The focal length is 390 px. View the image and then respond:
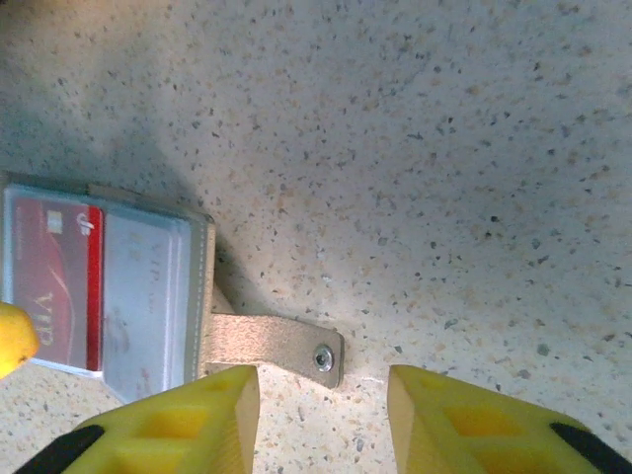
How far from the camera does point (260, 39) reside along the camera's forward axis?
6.09 inches

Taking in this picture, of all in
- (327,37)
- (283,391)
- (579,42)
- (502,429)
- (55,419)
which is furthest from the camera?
(55,419)

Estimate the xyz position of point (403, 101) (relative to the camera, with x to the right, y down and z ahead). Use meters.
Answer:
(0.030, -0.048, 0.134)

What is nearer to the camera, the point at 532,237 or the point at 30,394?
the point at 532,237

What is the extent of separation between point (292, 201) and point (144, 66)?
102mm

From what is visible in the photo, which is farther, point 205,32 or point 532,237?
point 205,32

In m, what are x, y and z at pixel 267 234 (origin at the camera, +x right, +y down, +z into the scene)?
(-0.021, -0.003, 0.160)

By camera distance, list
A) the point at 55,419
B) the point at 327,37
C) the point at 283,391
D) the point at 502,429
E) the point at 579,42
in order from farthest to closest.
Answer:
the point at 55,419, the point at 283,391, the point at 327,37, the point at 579,42, the point at 502,429

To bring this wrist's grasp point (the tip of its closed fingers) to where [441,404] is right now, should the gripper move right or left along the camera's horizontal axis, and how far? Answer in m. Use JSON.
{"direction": "right", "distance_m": 0.021}

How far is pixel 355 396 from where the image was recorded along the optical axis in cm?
15.0

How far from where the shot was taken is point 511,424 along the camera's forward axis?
0.06 metres

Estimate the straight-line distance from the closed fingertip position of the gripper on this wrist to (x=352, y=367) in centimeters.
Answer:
6.0

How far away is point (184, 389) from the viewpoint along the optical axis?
7.7 centimetres

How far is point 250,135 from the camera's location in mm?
160

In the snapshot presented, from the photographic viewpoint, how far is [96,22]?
0.19 metres

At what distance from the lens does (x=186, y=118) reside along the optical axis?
6.82 inches

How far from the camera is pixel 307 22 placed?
0.478ft

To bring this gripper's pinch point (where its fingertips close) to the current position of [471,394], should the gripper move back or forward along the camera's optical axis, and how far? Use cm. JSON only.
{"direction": "back", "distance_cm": 2.0}

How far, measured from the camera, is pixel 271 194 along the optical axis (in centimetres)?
15.8

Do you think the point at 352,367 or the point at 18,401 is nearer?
the point at 352,367

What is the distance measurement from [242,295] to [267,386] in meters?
0.04

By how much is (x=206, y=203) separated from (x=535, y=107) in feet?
0.43

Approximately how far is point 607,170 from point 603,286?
3.4 cm

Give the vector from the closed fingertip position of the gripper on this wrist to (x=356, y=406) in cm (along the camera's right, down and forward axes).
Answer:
(1.4, 3.0, 5.7)

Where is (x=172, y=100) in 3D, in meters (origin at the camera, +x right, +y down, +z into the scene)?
(-0.066, -0.064, 0.176)

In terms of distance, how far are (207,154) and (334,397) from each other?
0.12 metres

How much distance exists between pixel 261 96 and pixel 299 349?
0.10m
